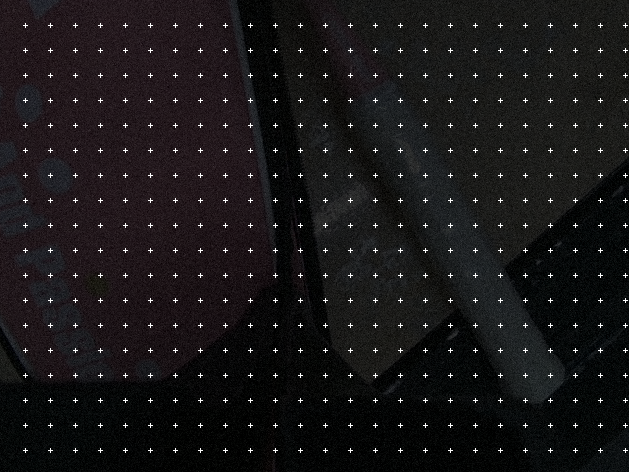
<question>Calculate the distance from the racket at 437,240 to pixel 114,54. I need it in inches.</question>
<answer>6 inches.</answer>
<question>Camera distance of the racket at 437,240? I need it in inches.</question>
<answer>8 inches.</answer>
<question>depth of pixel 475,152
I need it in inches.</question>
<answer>9 inches.</answer>
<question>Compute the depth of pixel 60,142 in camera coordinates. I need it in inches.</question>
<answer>6 inches.</answer>
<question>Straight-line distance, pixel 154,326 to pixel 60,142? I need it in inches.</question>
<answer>3 inches.</answer>
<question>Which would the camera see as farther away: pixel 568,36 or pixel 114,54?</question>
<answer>Pixel 568,36.</answer>
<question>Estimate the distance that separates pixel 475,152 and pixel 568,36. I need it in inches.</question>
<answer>3 inches.</answer>
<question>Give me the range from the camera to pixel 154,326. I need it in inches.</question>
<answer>6 inches.</answer>
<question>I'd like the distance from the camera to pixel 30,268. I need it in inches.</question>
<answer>6 inches.</answer>
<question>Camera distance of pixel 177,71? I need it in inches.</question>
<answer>5 inches.</answer>
